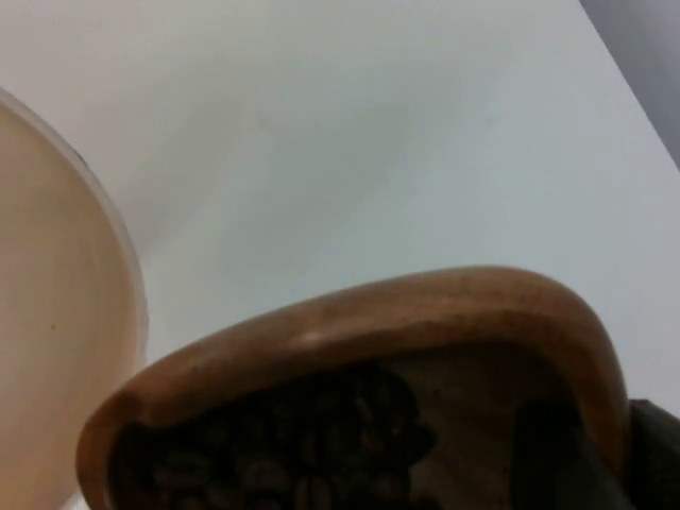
Tell me which of the surface at (441, 140) and the bowl at (53, 320) is more distant from the lens.
the surface at (441, 140)
Judge whether the surface at (454, 41) lies more than 20cm away from the camera. Reply YES or NO.
YES
Between the surface at (160, 310) and the bowl at (53, 320), how far is it?
5.1cm
